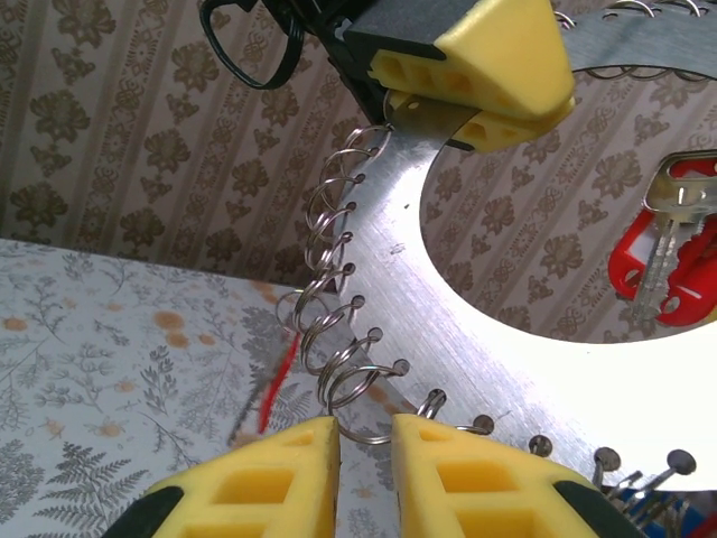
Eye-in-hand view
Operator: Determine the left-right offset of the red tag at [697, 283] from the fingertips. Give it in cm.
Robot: right: 9.5 centimeters
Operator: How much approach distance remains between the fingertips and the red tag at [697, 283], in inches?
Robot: about 1.6 inches
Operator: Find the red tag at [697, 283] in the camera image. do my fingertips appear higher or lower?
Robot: lower
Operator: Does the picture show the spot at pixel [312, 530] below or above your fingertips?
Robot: below
